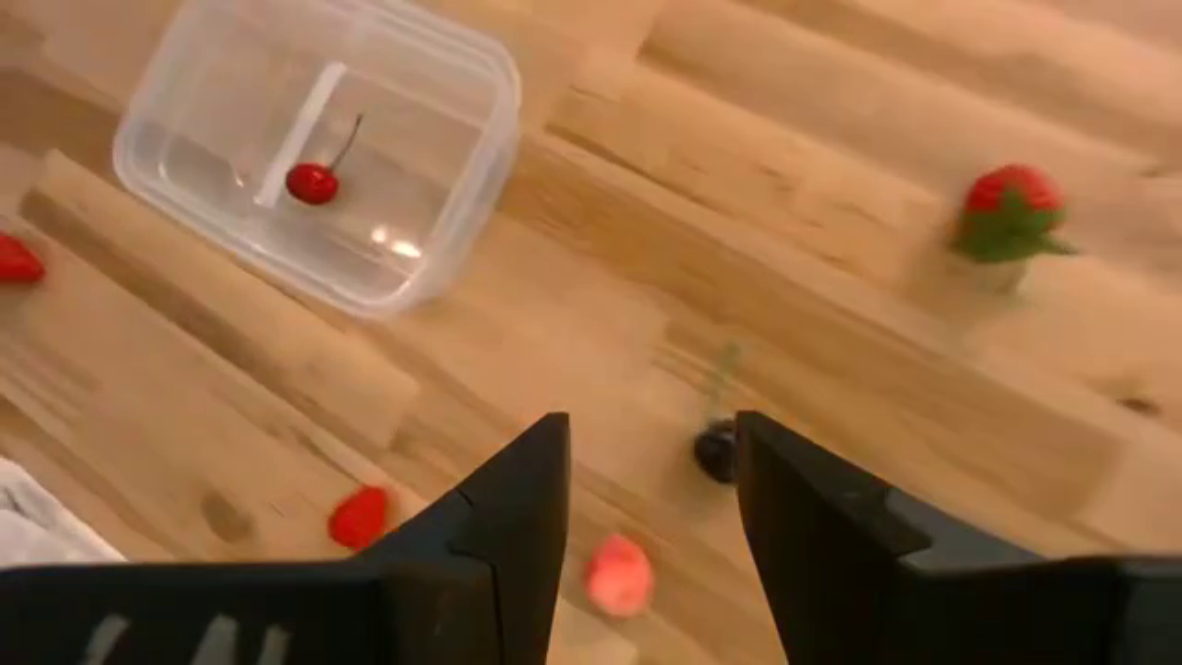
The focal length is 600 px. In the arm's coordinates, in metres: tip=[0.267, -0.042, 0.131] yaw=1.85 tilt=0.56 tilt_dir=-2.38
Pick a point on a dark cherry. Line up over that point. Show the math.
Dark cherry: pixel (717, 449)
Going straight down, the gripper lands at: (724, 422)
Error right in the picture ≈ -0.002 m
Error up in the picture ≈ -0.011 m
Picture right, in the arm's axes = (cos(yaw), sin(yaw)) = (cos(1.85), sin(1.85)) = (-0.276, 0.961)
Picture up, in the arm's axes = (-sin(yaw), cos(yaw)) = (-0.961, -0.276)
Move = error right × picture right + error up × picture up = -0.002 × (-0.276, 0.961) + (-0.011) × (-0.961, -0.276) = (0.011, 0.001) m
Goal = tip + move = (0.267, -0.042) + (0.011, 0.001) = (0.278, -0.041) m
Distance to move = √(0.011² + 0.001²) = 0.011 m
Lined up before moving (within 0.02 m)? 0.011 < 0.02, so yes
